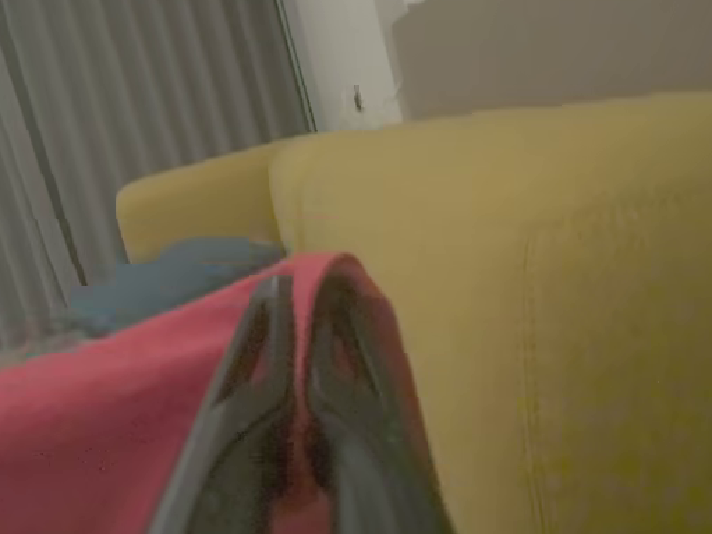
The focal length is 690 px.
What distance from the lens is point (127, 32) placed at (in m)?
3.317

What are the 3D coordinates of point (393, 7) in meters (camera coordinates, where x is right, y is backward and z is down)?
(0.087, -1.600, -0.607)

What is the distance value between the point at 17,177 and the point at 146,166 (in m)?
0.649

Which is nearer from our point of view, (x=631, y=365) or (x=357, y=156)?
(x=631, y=365)

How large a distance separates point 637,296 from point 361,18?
1589 millimetres

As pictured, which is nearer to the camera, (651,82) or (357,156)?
(651,82)

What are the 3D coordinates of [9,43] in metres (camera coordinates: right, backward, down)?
(-1.720, -3.228, -1.107)

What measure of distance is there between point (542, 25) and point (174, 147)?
282.1 cm

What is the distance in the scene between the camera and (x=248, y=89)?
3.460 m

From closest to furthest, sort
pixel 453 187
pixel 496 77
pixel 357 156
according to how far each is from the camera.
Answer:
pixel 453 187
pixel 357 156
pixel 496 77

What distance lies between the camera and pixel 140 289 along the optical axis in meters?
1.581

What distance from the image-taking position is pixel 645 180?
36.4cm

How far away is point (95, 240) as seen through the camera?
346.3 centimetres

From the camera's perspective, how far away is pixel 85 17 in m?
3.273

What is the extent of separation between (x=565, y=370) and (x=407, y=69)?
1.323 m

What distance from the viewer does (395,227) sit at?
58.0cm

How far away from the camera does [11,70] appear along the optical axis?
3239 mm

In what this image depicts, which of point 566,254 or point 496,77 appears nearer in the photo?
point 566,254

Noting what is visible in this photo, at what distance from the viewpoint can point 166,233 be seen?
2.641 m

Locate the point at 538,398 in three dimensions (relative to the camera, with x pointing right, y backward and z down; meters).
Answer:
(0.092, -0.363, 0.067)

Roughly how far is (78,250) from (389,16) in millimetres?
2441

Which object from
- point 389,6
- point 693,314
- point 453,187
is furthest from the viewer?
point 389,6

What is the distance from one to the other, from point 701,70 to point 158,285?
124.4cm
